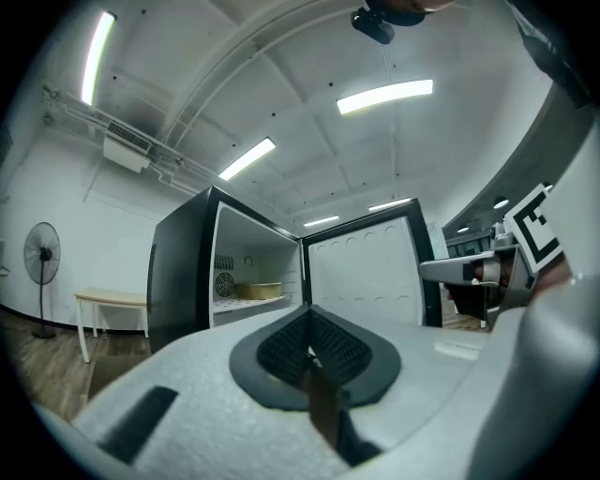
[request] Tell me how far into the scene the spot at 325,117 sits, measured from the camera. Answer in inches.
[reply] 81.6 in from the camera.
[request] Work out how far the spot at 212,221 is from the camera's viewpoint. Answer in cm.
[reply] It's about 21.6 cm away.
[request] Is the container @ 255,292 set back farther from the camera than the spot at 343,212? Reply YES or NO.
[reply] NO.
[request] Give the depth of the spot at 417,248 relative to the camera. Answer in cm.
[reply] 27.9 cm or so.
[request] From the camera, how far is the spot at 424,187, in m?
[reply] Somewhere near 3.943 m.
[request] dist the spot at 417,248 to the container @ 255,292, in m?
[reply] Somewhere around 0.445 m.
